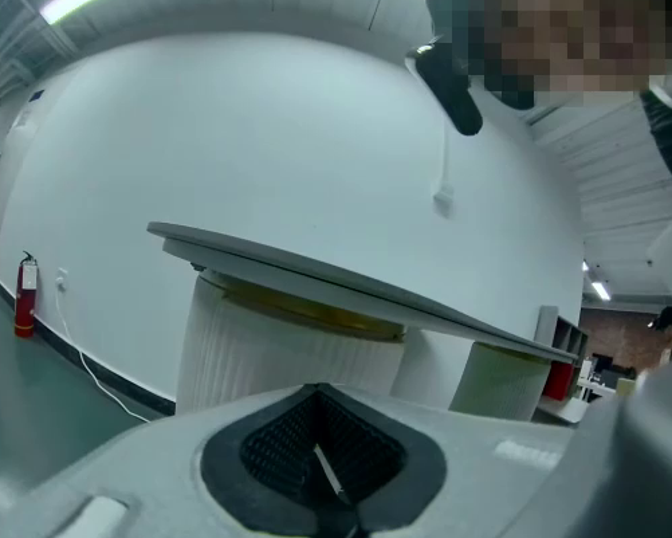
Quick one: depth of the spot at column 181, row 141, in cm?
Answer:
Approximately 71.2 centimeters.
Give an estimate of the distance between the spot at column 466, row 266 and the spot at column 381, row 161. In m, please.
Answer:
Approximately 0.659 meters.
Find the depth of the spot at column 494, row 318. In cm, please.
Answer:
Approximately 97.8 centimeters.
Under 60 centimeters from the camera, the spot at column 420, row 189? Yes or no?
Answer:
No.
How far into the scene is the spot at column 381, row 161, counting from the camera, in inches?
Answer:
Approximately 35.1 inches.
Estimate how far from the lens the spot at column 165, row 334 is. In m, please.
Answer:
Approximately 0.637 meters.
